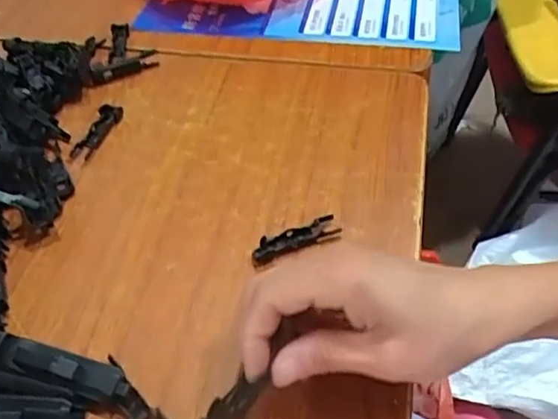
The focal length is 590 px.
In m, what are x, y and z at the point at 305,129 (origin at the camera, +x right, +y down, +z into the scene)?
(0.019, -0.058, 0.426)

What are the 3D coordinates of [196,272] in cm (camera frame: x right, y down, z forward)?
(-4.8, 3.7, 34.7)

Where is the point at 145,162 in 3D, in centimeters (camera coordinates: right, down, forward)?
(-9.3, -3.2, 41.2)

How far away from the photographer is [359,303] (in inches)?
9.90

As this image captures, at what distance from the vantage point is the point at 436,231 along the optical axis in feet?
3.595

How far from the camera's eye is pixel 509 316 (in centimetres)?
26.1

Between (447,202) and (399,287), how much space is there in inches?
35.05

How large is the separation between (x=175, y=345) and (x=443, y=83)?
811 mm

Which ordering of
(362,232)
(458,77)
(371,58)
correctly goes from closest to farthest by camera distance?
1. (362,232)
2. (371,58)
3. (458,77)

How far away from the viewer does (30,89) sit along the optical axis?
0.453 metres

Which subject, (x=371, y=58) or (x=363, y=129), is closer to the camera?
(x=363, y=129)

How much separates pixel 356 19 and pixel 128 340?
33.6 centimetres

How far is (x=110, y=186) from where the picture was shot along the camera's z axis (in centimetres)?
39.8

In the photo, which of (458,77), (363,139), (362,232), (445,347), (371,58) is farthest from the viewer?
(458,77)

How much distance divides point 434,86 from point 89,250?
778mm

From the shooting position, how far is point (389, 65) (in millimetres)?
460

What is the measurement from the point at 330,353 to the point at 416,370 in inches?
1.48

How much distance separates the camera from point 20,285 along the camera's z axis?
345mm

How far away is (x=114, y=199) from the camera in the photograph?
0.390 meters

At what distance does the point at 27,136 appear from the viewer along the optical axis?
0.413 m

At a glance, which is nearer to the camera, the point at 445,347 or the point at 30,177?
the point at 445,347

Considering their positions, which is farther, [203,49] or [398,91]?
[203,49]

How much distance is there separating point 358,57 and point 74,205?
0.249 meters
